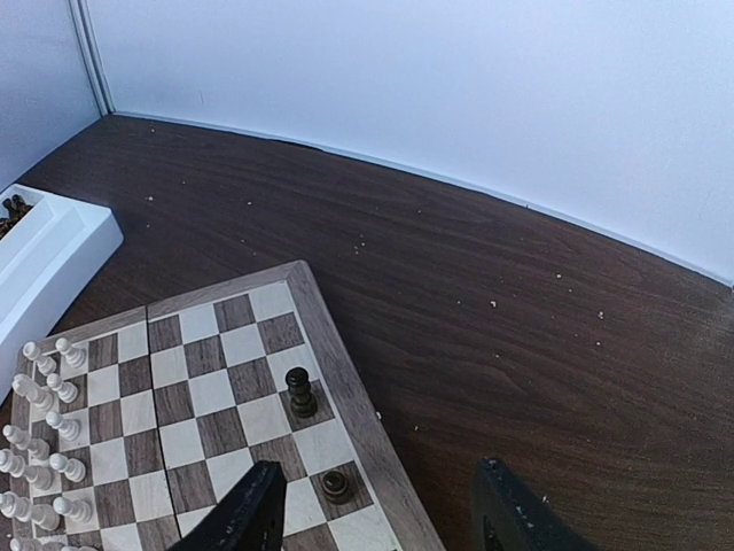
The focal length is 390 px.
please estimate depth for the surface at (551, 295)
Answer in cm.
34.6 centimetres

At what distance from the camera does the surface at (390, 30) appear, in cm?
38.4 centimetres

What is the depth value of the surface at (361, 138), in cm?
50.2 centimetres

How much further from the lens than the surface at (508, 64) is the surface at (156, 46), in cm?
14.0 centimetres

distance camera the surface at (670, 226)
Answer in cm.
39.4 centimetres

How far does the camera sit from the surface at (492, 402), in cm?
27.3 centimetres

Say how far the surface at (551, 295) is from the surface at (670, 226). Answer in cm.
22.9 centimetres

